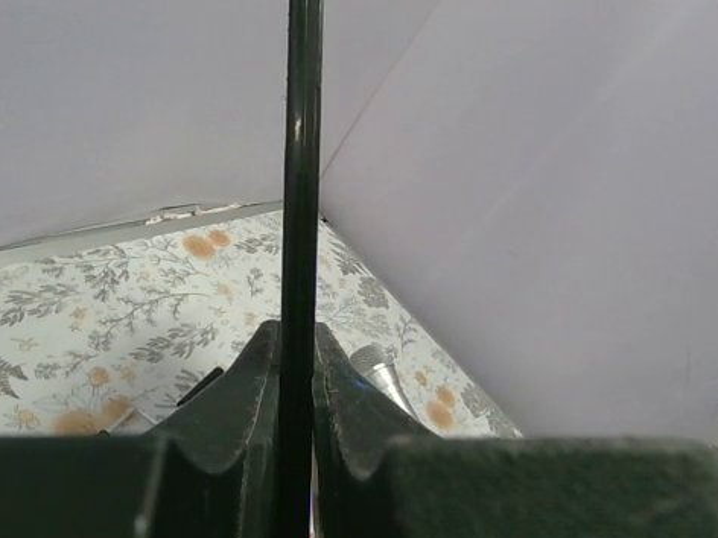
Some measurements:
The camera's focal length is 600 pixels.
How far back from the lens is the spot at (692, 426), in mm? 749
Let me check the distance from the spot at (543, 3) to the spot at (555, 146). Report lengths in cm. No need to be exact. 17
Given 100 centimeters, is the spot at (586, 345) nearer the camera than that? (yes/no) yes
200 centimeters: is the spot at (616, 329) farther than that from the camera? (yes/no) no
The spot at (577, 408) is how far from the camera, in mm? 815
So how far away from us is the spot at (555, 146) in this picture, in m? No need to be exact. 0.77
